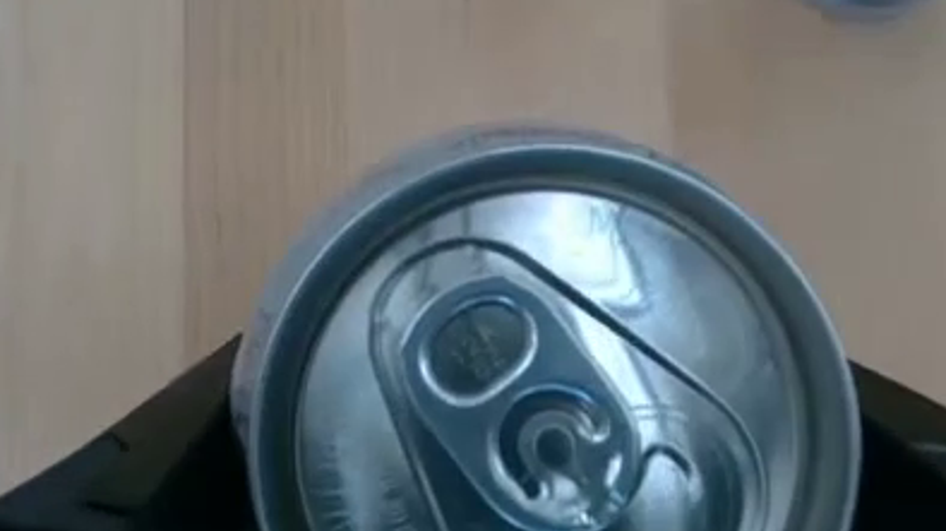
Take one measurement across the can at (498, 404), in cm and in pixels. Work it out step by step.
Real size ≈ 6.1 cm
Endpoints: (234, 404), (853, 404)
Size in pixels = 853 − 234 = 619 px
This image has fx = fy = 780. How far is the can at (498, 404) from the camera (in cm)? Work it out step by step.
Distance from the camera = focal length × real size / size in pixels = 780 × 6.1 / 619 = 7.7 cm
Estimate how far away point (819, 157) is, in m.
0.228
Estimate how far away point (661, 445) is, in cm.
7.5
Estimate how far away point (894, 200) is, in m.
0.227
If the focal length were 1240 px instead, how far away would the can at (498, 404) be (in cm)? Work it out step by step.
Distance from the camera = focal length × real size / size in pixels = 1240 × 6.1 / 619 = 12.2 cm
